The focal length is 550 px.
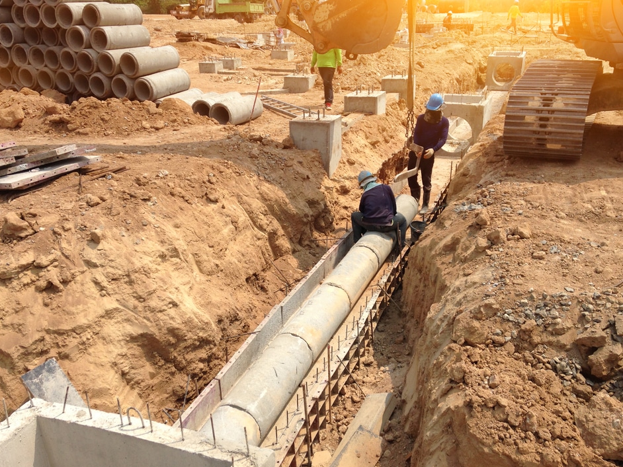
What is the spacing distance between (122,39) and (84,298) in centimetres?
833

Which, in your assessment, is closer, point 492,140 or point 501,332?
point 501,332

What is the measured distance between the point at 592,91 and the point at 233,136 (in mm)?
6059

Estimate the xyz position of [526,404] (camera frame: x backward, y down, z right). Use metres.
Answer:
(-4.08, 1.27, 1.60)

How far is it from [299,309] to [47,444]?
351 cm

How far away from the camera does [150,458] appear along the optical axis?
396 centimetres

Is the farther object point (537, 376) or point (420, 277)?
point (420, 277)

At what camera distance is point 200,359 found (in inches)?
273

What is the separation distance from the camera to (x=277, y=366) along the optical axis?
610 cm

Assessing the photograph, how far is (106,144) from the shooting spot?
31.7 feet

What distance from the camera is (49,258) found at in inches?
245

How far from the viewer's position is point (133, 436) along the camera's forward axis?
3.93 meters

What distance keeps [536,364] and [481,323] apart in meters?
0.60

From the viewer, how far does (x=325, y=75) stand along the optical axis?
13.2 metres

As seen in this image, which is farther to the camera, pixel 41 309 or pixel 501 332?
pixel 41 309

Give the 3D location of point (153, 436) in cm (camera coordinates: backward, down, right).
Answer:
(-393, 144, -112)

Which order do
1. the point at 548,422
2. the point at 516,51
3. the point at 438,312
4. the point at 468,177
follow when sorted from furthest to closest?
1. the point at 516,51
2. the point at 468,177
3. the point at 438,312
4. the point at 548,422

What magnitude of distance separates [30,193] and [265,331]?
353 centimetres

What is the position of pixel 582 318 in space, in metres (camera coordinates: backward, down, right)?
(-4.55, 0.70, 2.25)

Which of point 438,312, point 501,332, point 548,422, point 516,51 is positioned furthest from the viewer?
point 516,51

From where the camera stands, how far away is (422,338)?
595cm

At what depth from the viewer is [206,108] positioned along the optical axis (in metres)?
12.5

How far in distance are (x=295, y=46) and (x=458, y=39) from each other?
9026 millimetres
